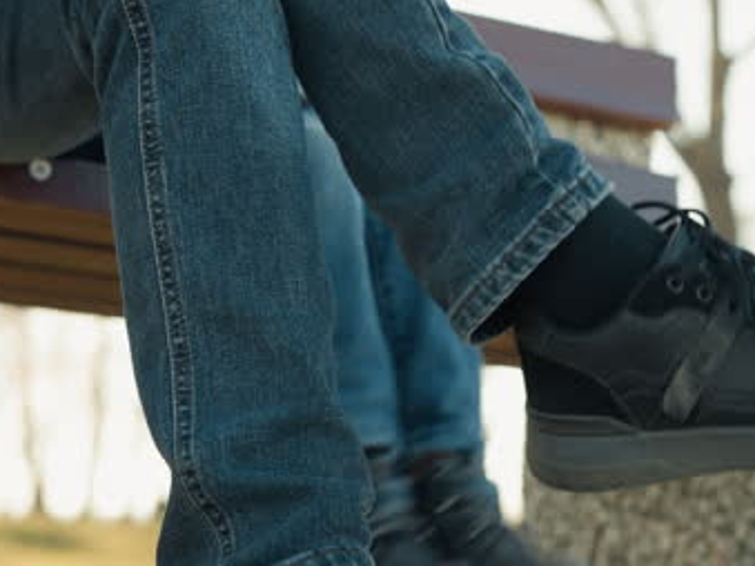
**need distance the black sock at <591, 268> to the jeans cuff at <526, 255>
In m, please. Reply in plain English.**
Roughly 0.07 m in a straight line.

